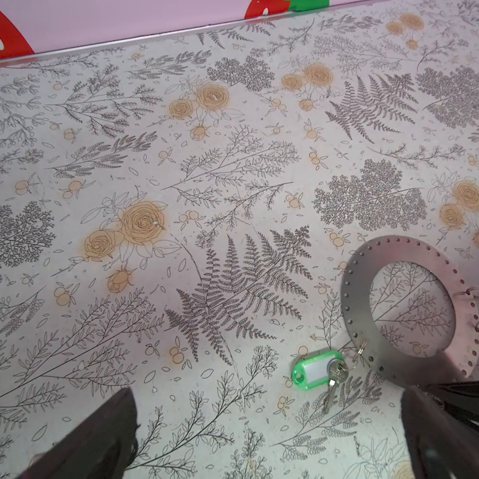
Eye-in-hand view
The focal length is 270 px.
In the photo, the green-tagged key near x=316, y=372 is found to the right of the gripper.
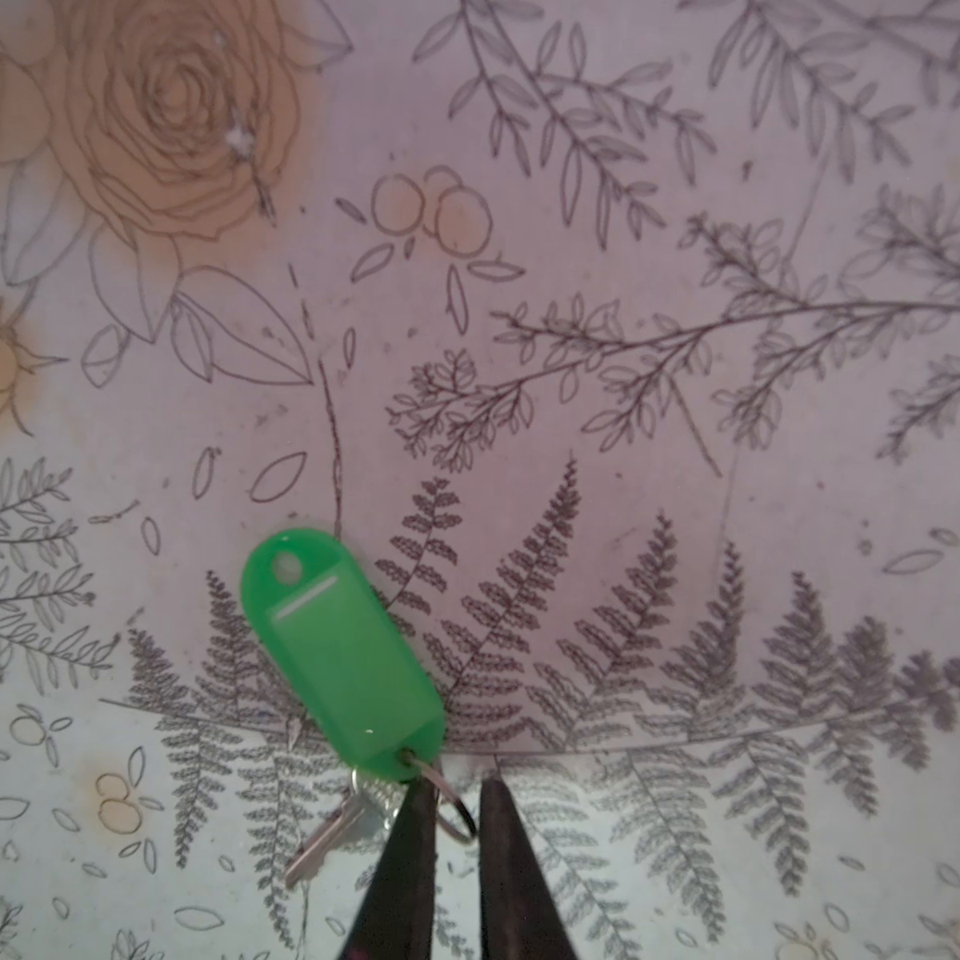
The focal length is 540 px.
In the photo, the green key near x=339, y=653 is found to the left of the gripper.
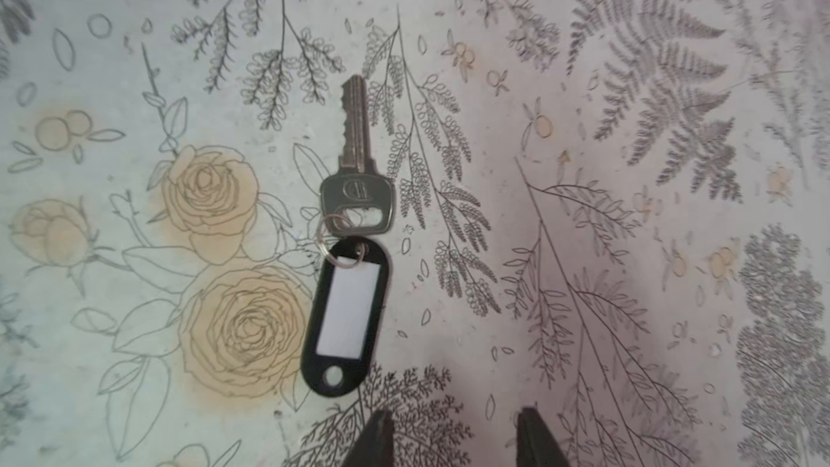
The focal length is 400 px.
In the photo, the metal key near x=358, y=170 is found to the left of the gripper.
